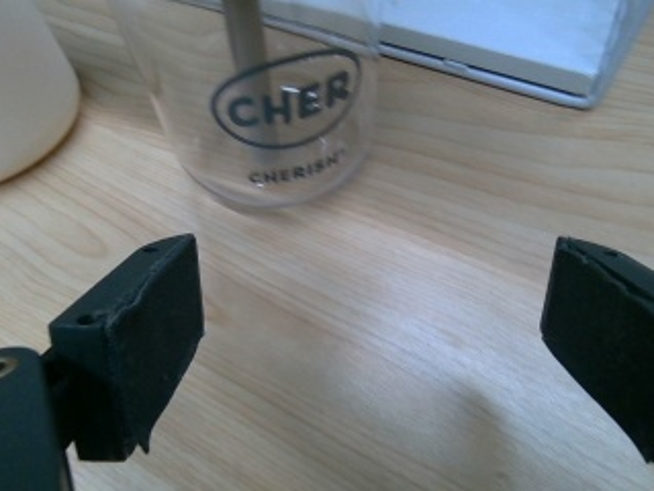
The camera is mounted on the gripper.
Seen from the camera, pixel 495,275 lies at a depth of 13.9 centimeters.
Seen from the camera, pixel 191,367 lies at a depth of 12.7 centimeters.
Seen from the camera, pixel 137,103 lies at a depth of 19.5 centimeters.
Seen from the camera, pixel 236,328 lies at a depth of 13.3 centimeters.
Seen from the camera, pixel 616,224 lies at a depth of 14.8 centimeters.
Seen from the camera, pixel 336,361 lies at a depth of 12.6 centimeters.
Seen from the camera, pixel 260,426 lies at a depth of 11.7 centimeters.
